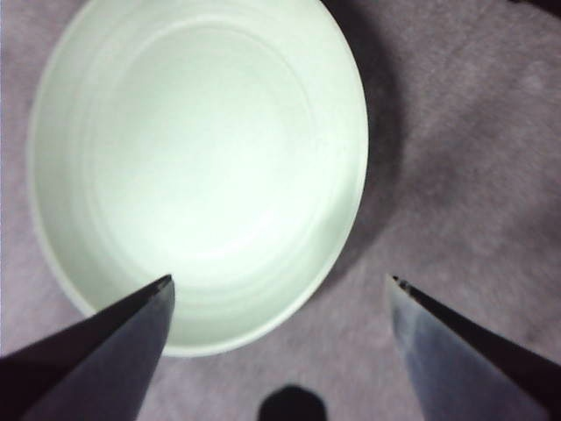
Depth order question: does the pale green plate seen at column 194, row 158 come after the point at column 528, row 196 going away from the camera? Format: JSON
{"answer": true}
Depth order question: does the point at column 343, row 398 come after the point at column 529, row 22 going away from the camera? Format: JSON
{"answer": true}
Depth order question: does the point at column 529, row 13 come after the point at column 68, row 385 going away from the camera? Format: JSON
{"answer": true}
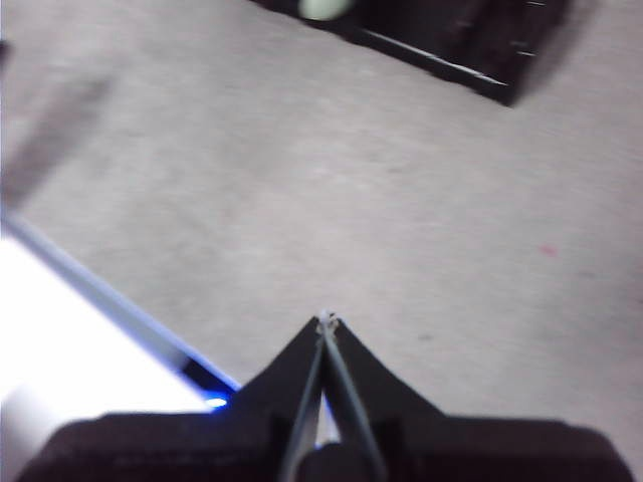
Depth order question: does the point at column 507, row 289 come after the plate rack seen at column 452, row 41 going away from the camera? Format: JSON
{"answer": false}
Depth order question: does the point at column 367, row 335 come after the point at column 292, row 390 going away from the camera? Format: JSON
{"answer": true}
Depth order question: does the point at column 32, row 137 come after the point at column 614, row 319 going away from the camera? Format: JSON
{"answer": true}
